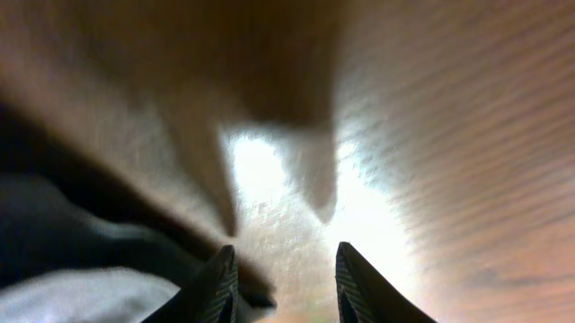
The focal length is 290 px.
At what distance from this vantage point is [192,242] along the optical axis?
0.103 metres

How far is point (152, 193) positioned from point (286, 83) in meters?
0.052

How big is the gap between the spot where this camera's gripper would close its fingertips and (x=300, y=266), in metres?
0.026

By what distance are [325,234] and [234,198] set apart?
0.123 feet

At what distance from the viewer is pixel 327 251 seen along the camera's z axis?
0.371 ft

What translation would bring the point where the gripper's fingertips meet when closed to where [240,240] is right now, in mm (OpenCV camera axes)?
(-16, -6, 9)

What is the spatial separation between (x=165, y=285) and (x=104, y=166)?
50mm

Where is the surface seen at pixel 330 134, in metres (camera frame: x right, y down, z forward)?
(0.012, -0.007, 0.079)

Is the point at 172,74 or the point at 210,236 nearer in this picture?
the point at 172,74

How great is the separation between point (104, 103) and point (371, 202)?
82mm

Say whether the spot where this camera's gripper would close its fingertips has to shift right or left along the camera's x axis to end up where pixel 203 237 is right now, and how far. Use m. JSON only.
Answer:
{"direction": "left", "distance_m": 0.028}

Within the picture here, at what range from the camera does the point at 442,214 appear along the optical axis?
0.105 metres

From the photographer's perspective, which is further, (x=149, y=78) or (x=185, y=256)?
(x=185, y=256)

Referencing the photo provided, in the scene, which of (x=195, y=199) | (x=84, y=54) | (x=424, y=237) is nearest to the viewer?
(x=84, y=54)

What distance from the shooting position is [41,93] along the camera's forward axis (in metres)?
0.065

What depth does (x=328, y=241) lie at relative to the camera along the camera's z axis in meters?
0.109

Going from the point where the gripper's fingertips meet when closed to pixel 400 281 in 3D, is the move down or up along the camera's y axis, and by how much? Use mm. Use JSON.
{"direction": "down", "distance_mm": 21}

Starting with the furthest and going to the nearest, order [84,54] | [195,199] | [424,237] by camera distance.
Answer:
[424,237] > [195,199] > [84,54]

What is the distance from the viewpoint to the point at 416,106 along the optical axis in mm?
76

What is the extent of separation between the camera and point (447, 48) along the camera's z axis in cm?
6.7

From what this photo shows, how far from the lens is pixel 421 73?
0.070 metres

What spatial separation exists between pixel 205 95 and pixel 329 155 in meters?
0.037

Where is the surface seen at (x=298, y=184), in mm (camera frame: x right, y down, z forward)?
(4, 7, 90)

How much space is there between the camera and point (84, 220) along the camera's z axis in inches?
3.37

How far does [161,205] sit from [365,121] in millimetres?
65

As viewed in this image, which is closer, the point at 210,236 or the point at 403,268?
the point at 210,236

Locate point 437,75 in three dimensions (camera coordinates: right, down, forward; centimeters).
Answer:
(3.7, -2.1, 7.1)
